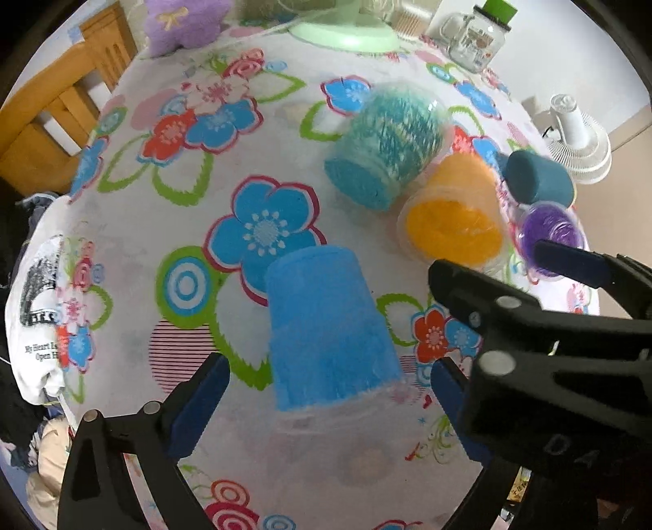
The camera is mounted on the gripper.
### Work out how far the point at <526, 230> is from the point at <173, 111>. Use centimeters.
38.4 centimeters

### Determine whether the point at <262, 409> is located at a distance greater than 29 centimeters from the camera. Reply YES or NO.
NO

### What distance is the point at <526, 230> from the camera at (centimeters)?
19.6 centimeters

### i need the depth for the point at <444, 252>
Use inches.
6.9 inches

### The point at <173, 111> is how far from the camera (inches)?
6.8 inches

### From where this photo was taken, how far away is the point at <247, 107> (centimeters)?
18.5 centimeters

